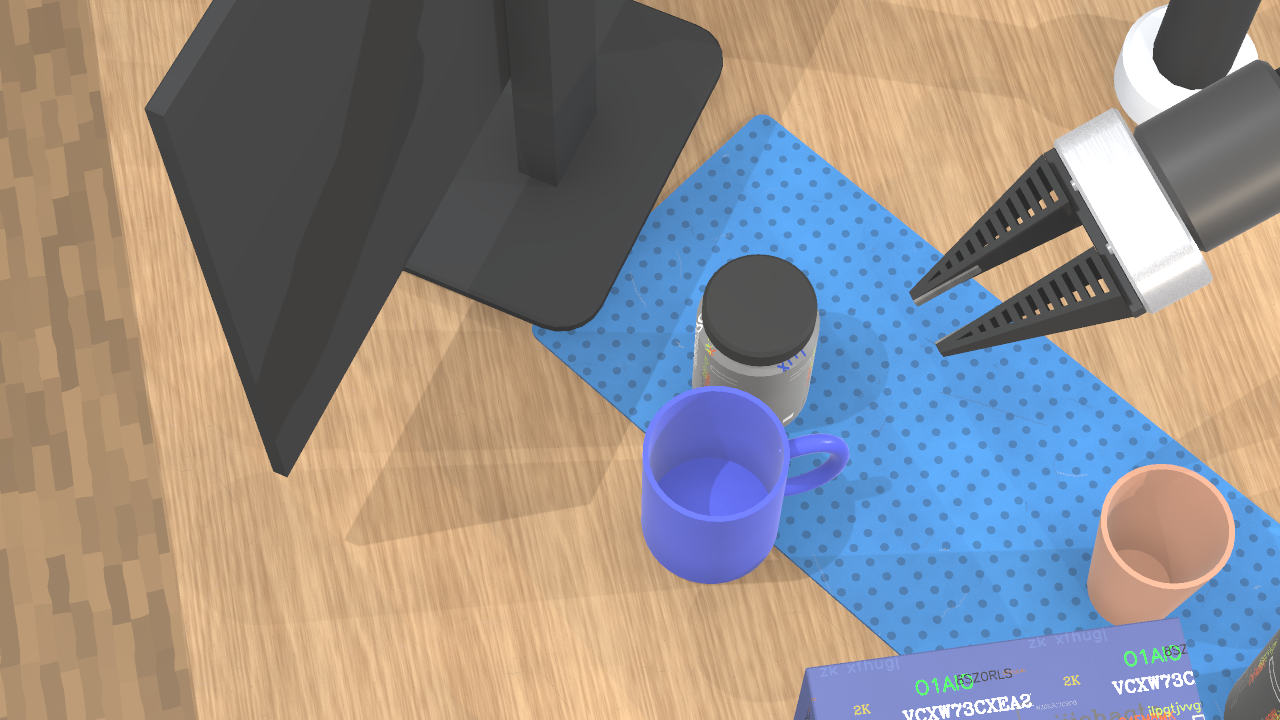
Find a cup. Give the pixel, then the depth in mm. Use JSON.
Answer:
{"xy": [1157, 543], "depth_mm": 1251}

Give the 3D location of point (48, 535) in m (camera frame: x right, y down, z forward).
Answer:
(-0.493, 0.146, 1.936)

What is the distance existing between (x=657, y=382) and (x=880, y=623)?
7.31 inches

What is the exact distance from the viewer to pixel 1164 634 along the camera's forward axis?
1031 millimetres

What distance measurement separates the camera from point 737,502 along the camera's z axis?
1.275m

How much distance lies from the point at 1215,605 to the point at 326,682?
480mm

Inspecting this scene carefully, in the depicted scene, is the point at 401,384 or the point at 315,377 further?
the point at 401,384

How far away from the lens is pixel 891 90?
1.396 m

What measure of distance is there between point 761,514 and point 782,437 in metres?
0.041

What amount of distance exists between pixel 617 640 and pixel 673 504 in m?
0.108

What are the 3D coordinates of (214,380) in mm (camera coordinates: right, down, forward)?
(-240, 12, 1311)

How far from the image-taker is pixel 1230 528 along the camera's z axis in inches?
46.25

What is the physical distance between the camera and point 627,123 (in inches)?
53.93

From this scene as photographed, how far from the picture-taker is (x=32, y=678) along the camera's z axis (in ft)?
6.179

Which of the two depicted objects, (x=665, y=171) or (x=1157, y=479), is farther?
(x=665, y=171)

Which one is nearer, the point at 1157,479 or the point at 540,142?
the point at 1157,479

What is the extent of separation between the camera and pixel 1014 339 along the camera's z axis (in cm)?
102.6

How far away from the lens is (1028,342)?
1322 millimetres
